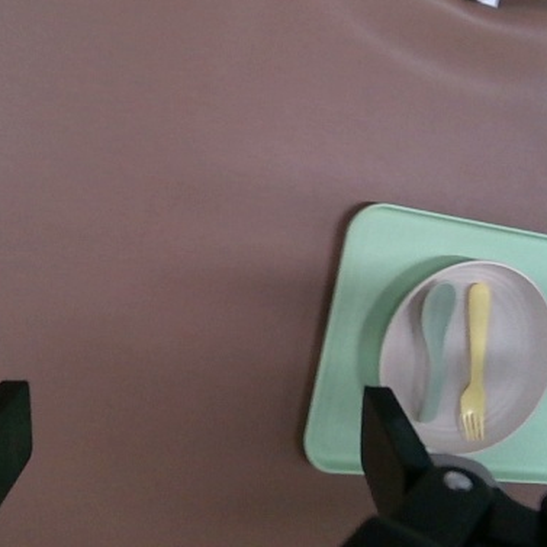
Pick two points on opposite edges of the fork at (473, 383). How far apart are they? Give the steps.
Actual span ≈ 15.5 cm
Edge pixels: (472, 440), (477, 283)
Apparent span = √((477 − 472)² + (440 − 283)²) = 157 px
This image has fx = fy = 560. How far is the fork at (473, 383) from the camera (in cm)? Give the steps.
Distance = focal length × actual span / apparent span = 560 × 15.5 / 157 = 55.3 cm
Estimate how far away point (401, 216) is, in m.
0.54
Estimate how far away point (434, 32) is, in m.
0.53
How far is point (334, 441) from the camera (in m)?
0.54
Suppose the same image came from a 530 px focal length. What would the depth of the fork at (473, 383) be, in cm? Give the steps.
Distance = focal length × actual span / apparent span = 530 × 15.5 / 157 = 52.3 cm
